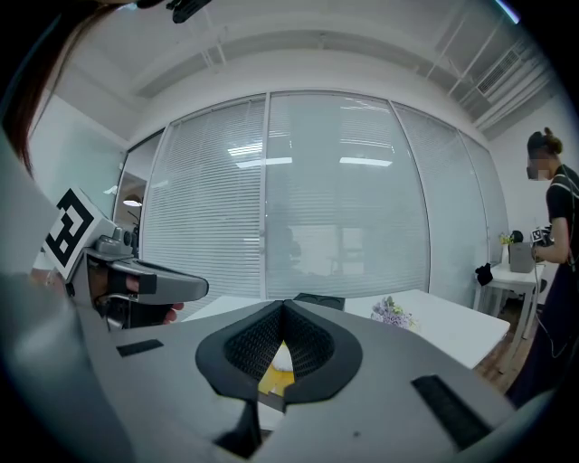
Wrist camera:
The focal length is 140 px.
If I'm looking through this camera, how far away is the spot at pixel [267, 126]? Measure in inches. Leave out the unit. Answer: 31.4
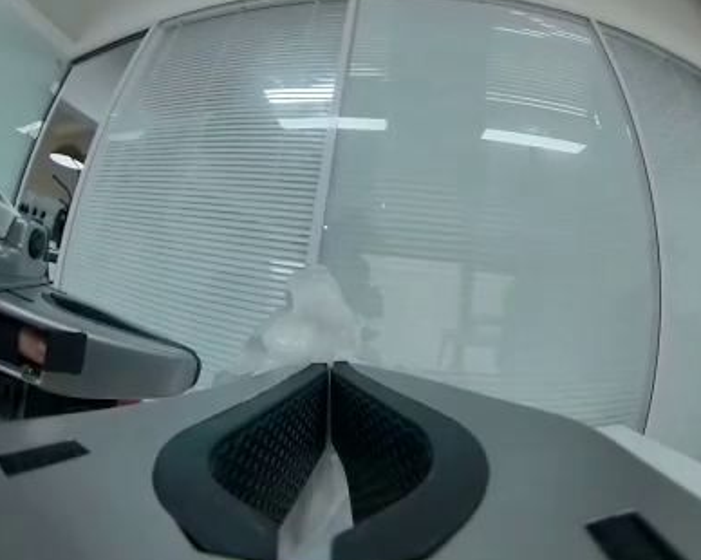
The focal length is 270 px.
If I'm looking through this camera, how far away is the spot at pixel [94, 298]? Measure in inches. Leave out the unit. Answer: 29.8
